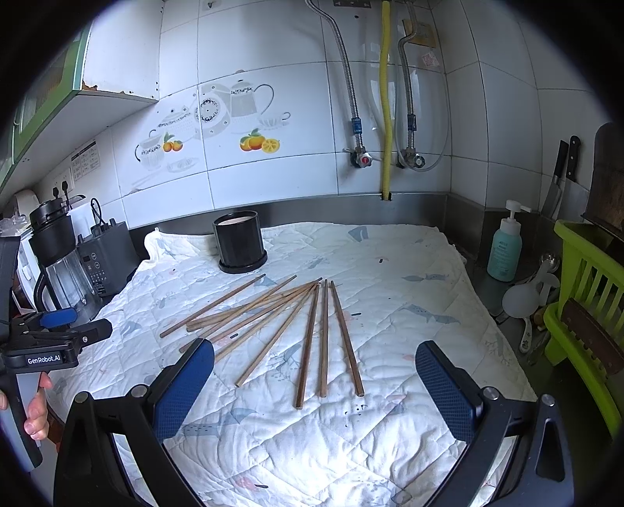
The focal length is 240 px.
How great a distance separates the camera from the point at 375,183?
0.572 metres

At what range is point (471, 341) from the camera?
0.261 metres

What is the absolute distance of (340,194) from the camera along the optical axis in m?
0.578

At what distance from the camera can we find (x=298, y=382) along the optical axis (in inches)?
9.75

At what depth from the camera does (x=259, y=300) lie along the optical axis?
1.286 feet

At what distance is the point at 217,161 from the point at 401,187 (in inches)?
18.92

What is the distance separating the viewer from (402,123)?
0.476m

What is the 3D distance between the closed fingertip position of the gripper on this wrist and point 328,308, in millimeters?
233

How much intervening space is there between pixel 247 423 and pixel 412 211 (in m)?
0.585

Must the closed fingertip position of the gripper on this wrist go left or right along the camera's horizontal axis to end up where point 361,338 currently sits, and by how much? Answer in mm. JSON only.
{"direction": "right", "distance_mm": 62}

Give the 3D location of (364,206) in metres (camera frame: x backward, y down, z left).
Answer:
(-0.571, -0.157, -0.128)

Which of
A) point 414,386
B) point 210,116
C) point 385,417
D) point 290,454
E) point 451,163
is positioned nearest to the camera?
point 290,454

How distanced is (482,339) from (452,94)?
1.935 ft

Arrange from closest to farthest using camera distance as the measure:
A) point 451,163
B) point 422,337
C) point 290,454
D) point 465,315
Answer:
point 290,454, point 422,337, point 465,315, point 451,163

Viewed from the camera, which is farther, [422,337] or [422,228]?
[422,228]

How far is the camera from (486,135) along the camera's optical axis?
0.362 m

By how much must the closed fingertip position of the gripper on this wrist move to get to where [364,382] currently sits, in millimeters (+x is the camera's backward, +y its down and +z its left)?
(-108, 86, -54)

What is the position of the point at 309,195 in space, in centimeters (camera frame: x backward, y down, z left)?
(-58.5, -18.5, 1.1)

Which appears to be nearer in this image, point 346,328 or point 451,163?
point 346,328

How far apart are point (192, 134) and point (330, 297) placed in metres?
0.528

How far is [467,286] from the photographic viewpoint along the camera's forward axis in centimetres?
36.7

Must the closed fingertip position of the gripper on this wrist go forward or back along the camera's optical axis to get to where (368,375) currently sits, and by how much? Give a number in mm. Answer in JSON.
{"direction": "forward", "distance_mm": 116}

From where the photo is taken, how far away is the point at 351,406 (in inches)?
8.24

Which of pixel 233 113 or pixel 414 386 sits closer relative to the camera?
pixel 414 386

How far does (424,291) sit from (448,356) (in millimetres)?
144

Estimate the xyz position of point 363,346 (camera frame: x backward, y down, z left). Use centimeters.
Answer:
(-28.5, 9.7, -6.3)

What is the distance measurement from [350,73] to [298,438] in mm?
643
